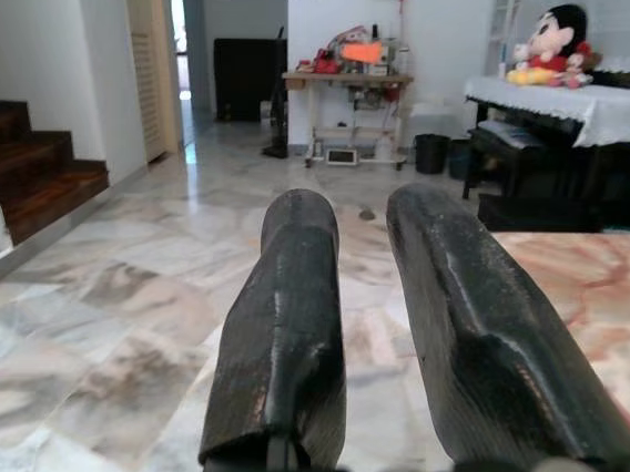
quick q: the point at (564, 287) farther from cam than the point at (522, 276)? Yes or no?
yes
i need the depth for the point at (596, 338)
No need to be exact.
about 338 mm
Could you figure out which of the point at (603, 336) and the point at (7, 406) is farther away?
the point at (7, 406)
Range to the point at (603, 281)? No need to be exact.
about 416 mm
